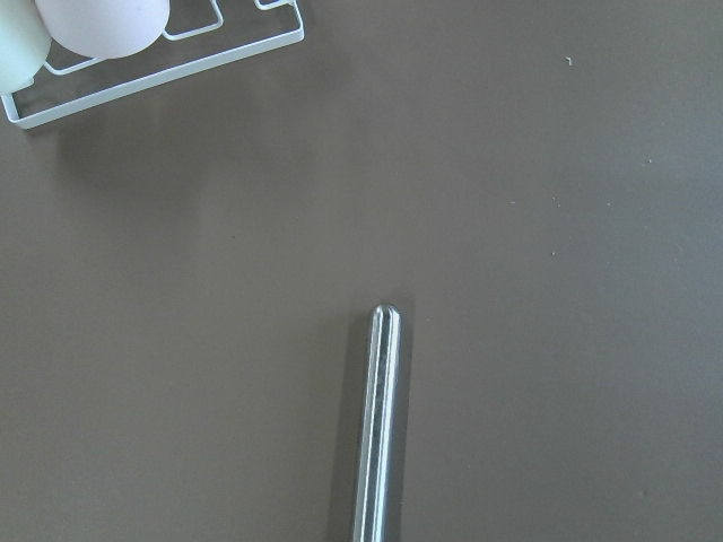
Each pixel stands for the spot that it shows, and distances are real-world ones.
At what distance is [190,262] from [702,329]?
391 mm

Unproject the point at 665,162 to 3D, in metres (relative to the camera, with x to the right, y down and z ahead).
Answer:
(0.238, -0.088, 0.411)

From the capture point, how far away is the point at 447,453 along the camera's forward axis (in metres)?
0.386

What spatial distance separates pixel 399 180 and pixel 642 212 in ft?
0.623

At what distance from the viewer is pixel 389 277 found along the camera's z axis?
39.6 cm

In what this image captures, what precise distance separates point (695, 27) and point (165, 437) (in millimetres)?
521

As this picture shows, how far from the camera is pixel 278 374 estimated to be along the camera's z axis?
386 mm

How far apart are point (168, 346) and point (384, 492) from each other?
0.614 ft

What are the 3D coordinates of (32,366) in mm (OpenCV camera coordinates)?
(-240, 67, 380)

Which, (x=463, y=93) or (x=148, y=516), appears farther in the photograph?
(x=463, y=93)

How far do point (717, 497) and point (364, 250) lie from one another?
0.323 metres

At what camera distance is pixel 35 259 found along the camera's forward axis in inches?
15.24

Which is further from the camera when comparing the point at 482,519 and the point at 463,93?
the point at 463,93

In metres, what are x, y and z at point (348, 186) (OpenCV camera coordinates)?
(-0.010, -0.066, 0.400)

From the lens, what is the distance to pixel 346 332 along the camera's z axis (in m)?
0.391

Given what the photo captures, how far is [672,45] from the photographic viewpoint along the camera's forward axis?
0.419 metres

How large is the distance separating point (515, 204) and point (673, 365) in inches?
6.70

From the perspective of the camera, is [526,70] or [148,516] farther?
[526,70]

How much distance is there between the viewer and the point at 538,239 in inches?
15.82

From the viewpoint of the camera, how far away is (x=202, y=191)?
39.6 centimetres

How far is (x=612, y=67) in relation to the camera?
16.38 inches
